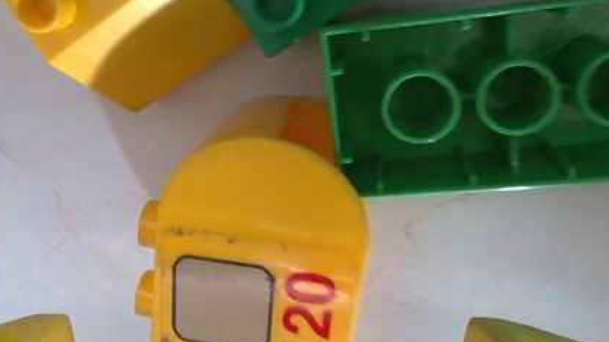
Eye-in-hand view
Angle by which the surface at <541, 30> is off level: 10°
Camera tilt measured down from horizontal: 69°
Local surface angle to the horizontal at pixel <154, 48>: 48°
